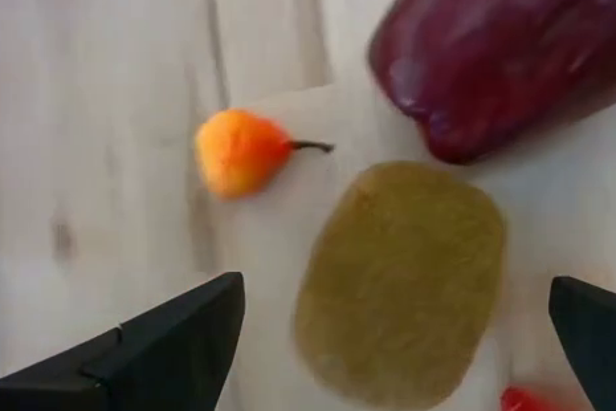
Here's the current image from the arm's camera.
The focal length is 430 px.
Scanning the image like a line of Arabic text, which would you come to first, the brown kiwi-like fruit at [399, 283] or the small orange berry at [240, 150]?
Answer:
the brown kiwi-like fruit
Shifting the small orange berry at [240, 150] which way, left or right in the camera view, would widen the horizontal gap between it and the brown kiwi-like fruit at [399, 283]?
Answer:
left
